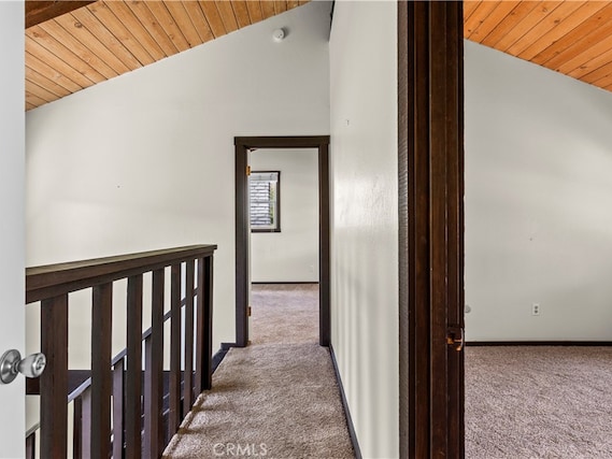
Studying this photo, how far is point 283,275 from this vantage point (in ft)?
22.7

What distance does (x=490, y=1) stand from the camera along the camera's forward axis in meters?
2.66

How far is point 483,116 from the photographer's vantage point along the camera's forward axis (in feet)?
10.8

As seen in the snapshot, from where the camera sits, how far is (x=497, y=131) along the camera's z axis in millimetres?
3293

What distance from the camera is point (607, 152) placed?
3.35m

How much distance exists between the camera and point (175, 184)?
140 inches

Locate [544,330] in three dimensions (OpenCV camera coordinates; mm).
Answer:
(1994, 846, 3355)

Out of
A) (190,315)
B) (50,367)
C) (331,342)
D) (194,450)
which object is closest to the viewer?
(50,367)

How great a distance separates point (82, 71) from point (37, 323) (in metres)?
2.25

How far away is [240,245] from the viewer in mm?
3490

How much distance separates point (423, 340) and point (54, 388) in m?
0.97

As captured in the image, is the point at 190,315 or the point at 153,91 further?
the point at 153,91

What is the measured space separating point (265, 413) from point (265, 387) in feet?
1.16

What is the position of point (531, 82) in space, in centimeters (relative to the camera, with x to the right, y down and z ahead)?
(186, -122, 331)

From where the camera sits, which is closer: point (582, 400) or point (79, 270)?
point (79, 270)

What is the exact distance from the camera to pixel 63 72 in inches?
126

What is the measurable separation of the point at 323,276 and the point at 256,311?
5.73ft

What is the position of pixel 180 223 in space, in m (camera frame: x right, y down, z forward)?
(-1.15, -0.06, 3.56)

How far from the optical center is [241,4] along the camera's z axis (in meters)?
3.15

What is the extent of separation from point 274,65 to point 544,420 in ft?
10.5

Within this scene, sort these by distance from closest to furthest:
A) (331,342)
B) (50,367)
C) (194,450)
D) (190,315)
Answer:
(50,367) → (194,450) → (190,315) → (331,342)

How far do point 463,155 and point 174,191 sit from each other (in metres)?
3.03

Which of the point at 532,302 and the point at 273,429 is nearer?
the point at 273,429
